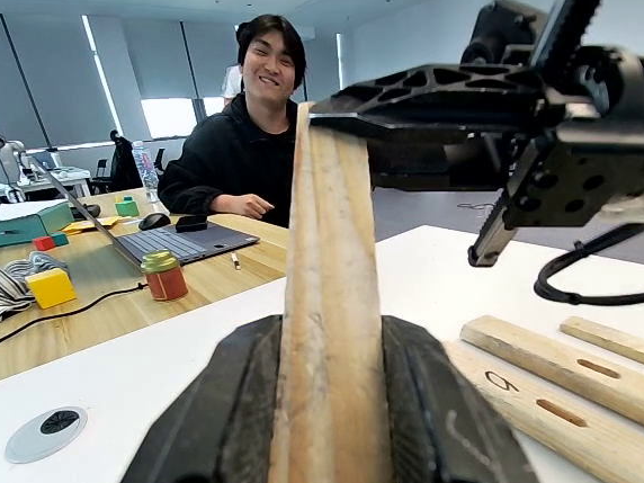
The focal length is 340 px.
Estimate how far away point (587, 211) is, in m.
0.138
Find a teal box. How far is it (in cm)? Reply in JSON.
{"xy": [24, 229], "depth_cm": 91.4}
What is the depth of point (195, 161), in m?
0.997
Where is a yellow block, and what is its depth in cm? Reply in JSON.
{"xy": [51, 285], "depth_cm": 54.0}
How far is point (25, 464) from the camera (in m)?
0.258
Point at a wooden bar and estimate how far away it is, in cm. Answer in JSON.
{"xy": [331, 471], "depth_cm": 7.5}
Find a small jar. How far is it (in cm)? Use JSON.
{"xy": [161, 268], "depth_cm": 51.0}
